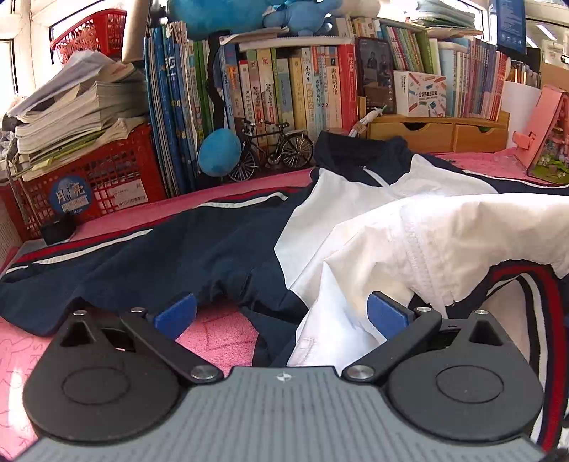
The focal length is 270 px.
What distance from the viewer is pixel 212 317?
214 mm

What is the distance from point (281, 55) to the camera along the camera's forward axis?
15.80 inches

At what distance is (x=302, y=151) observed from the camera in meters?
0.469

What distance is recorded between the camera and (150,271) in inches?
9.39

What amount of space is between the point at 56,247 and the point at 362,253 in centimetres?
42.2

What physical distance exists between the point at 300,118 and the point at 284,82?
7.6 cm

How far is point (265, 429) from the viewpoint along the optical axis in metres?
0.042

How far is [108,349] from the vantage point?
0.199 feet

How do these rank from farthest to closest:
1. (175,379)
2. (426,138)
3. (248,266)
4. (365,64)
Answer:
(426,138) > (365,64) > (248,266) > (175,379)

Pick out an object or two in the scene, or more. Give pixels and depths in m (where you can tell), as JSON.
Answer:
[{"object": "model bicycle", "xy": [270, 149], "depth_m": 0.455}, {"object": "pink table cover", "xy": [217, 334], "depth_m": 0.200}, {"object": "pink stand", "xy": [544, 135]}, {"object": "blue ball", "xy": [219, 153], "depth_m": 0.381}]

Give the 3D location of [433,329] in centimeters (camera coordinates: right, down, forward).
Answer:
(5.1, 3.4, 7.6)

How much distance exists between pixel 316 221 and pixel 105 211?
0.363 metres

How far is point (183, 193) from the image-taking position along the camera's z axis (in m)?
0.424

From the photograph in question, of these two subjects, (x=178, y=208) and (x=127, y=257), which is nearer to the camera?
(x=127, y=257)

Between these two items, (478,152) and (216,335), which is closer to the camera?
(216,335)

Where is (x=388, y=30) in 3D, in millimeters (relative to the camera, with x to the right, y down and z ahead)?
(221, -424, 412)

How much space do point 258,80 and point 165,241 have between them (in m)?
0.309

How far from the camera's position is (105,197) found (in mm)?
378
